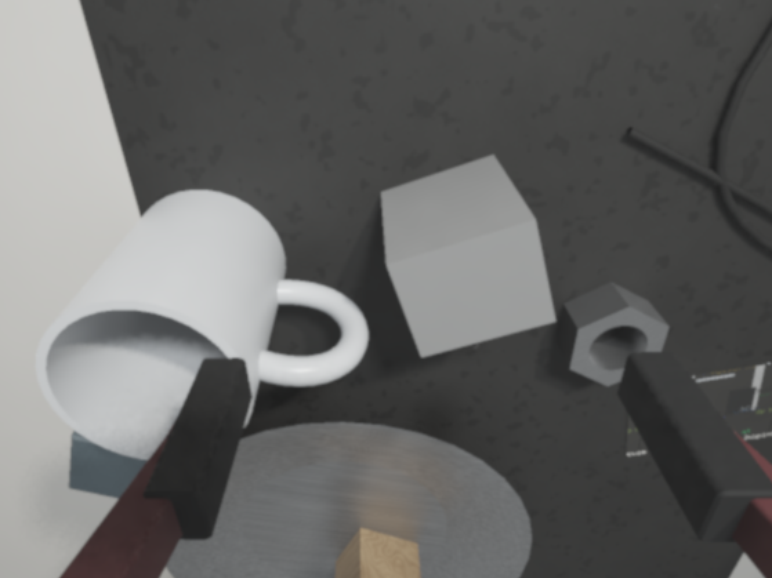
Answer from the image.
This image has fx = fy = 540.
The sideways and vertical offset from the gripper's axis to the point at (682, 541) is 7.5 in to the right and 9.5 in down.
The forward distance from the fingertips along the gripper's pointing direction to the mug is 2.0 in.
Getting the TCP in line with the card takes 7.1 in to the right and 4.6 in down.
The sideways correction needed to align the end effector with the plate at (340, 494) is 1.2 in to the left.
